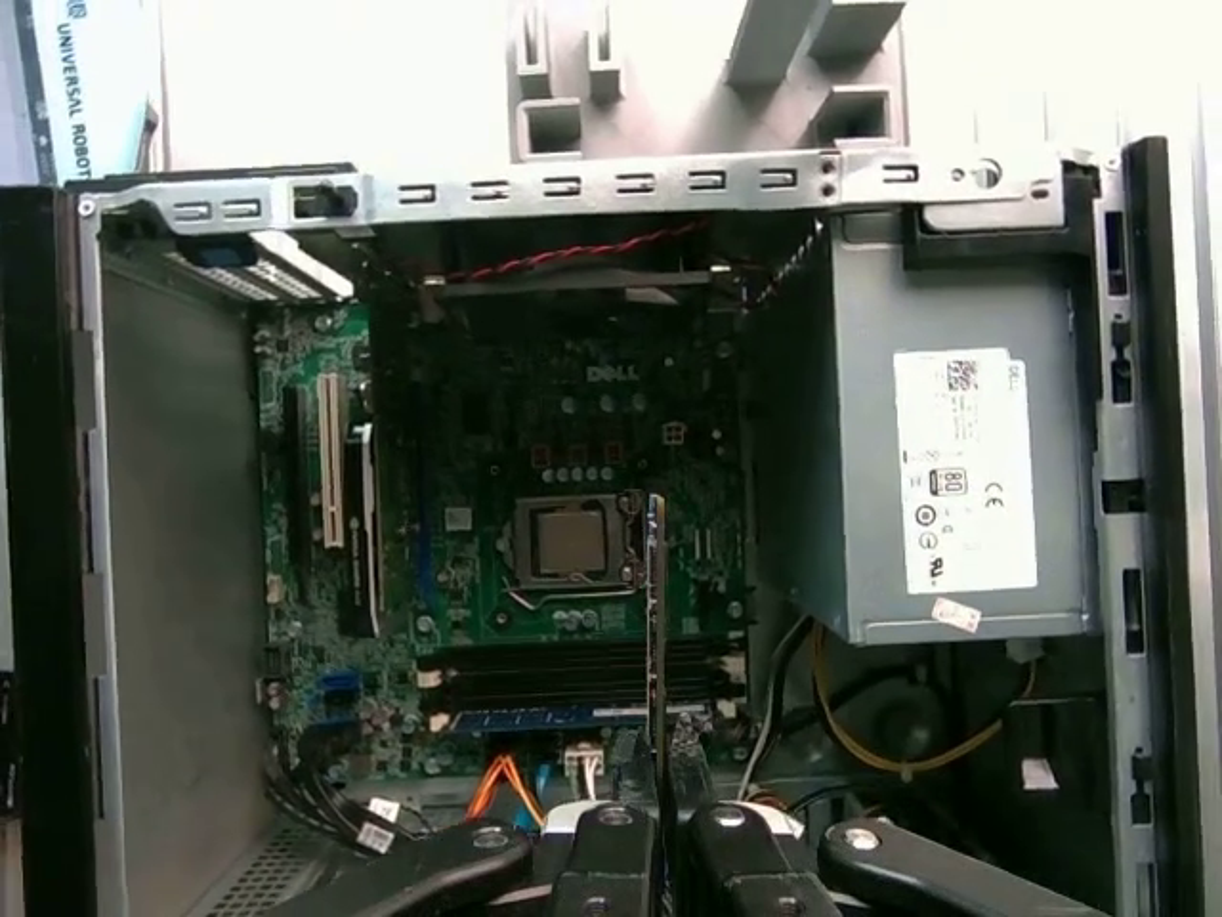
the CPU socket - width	57 mm
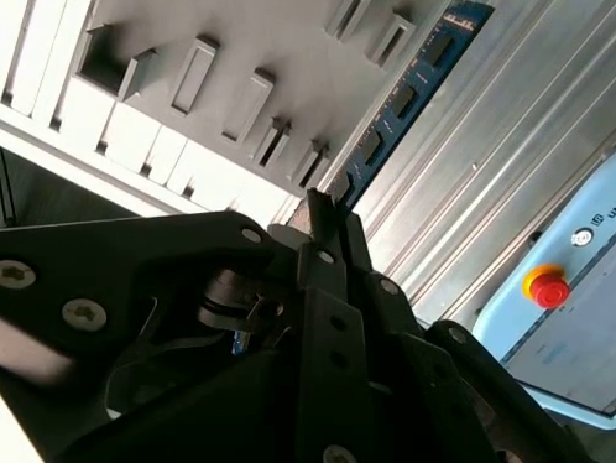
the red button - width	26 mm
